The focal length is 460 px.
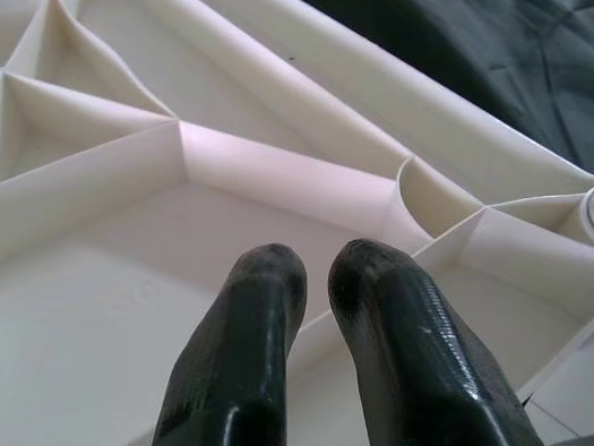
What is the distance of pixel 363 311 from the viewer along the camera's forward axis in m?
0.08

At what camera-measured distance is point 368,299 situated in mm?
76

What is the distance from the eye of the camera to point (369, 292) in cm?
7.6

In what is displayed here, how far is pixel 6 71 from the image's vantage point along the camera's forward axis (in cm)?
20.0

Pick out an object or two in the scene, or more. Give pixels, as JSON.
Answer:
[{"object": "underside", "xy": [80, 306]}]

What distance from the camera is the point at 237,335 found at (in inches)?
2.47

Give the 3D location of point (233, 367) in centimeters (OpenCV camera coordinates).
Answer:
(-0.8, 1.8, 5.8)

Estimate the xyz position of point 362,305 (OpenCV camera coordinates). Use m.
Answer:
(0.011, 0.014, 0.078)

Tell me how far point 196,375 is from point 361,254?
39mm

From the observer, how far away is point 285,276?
0.08 meters

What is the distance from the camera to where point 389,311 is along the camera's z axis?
2.69 inches

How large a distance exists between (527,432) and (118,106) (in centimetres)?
19.1

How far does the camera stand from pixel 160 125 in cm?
19.9
